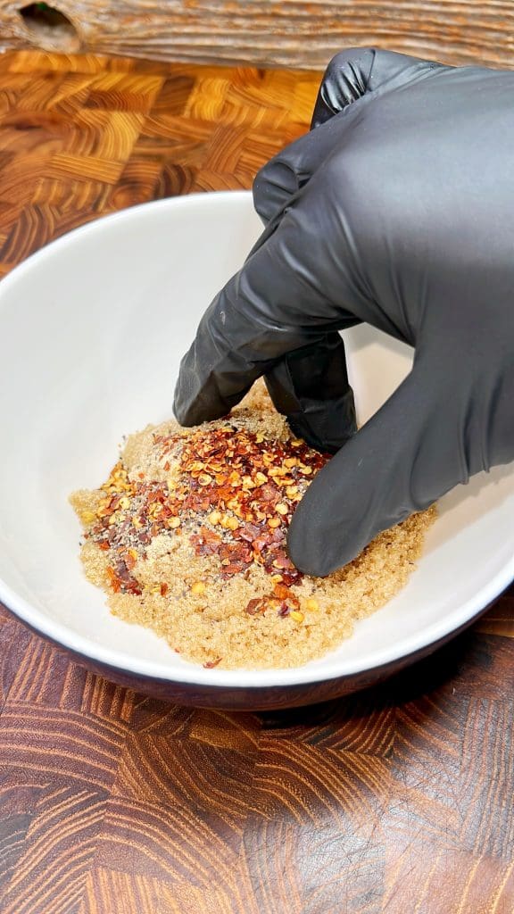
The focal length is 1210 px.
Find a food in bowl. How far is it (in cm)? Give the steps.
Pixel: (229, 544)
Endpoints: (76, 492), (383, 604)
Apparent span = √((383 − 76)² + (604 − 492)²) = 327 px
Real span ≈ 9.3 cm
Depth = focal length × real span ÷ apparent span = 1210 × 9.3 ÷ 327 = 34.4 cm
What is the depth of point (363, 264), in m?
0.271
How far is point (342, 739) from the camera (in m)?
0.340
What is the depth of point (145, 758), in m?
0.337
